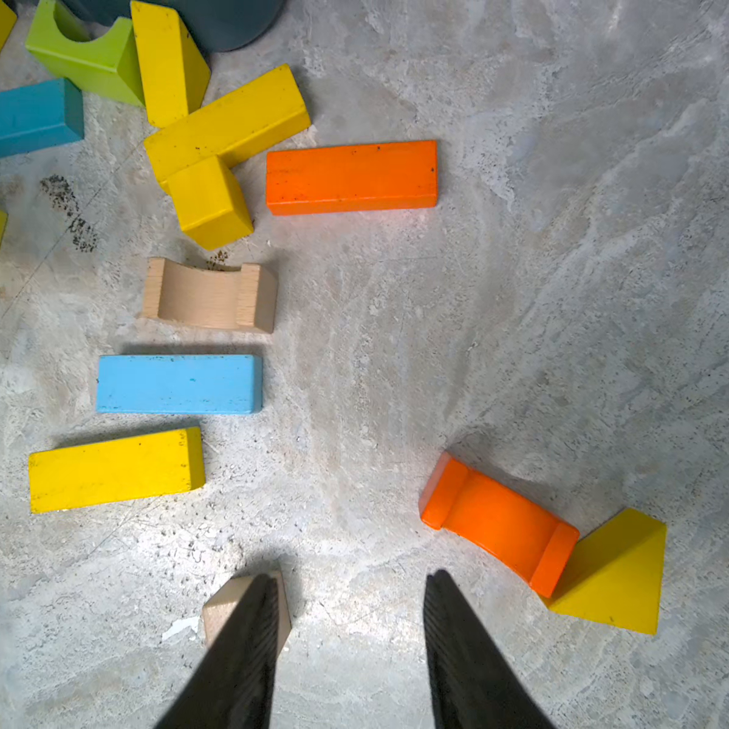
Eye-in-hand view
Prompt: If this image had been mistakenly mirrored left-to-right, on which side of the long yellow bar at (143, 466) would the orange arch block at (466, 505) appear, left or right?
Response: Left.

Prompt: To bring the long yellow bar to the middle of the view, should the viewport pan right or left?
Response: Left.

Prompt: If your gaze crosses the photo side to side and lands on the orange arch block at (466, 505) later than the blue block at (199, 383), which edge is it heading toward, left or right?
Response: Right.

